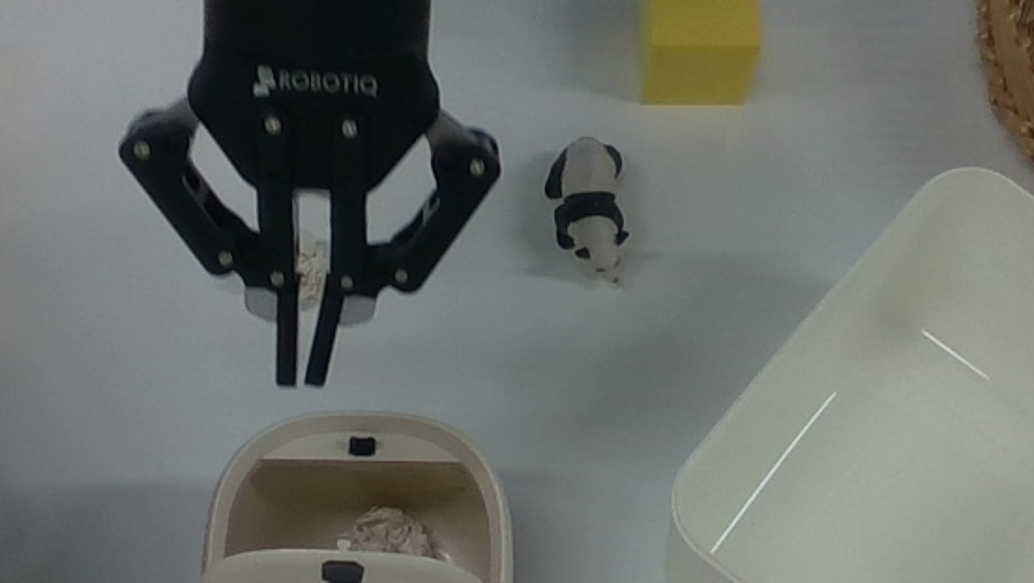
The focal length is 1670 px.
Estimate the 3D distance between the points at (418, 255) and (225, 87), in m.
0.086
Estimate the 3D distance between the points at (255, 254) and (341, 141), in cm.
5.3
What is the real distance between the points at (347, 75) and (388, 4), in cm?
3.6
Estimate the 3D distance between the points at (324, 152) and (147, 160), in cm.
5.9
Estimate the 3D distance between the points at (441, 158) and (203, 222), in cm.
8.4
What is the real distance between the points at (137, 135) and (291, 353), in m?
0.094
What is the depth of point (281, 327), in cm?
58.3
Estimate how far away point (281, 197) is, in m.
0.559
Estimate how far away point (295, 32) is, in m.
0.517
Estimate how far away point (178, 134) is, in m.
0.563
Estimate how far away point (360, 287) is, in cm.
58.2
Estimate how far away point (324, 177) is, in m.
0.563
